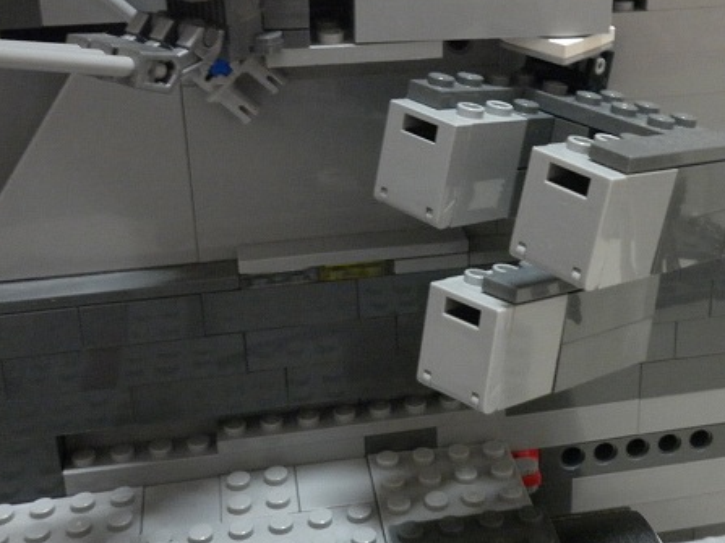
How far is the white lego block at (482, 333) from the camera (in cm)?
19.8
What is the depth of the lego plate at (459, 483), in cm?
23.6
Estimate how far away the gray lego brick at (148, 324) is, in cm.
22.3
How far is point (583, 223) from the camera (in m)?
0.172
